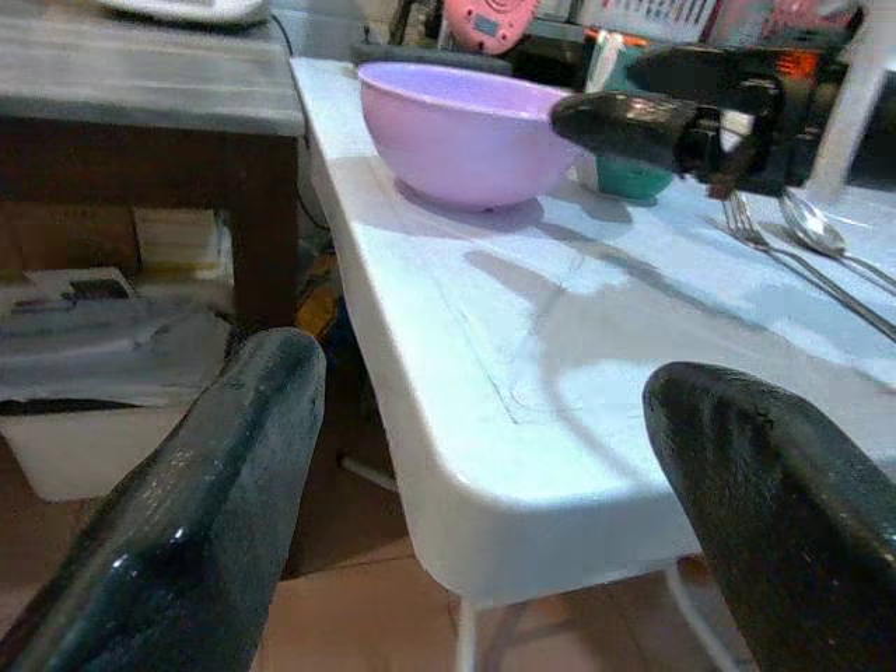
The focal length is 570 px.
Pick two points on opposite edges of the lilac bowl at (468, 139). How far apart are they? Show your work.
Real span: about 12.1 cm
Endpoints: (367, 124), (576, 156)
Span in pixels = sqrt((576 - 367)^2 + (156 - 124)^2) = 211 px
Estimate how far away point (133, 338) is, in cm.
90.6
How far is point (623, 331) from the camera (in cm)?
25.0
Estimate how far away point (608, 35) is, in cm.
38.3
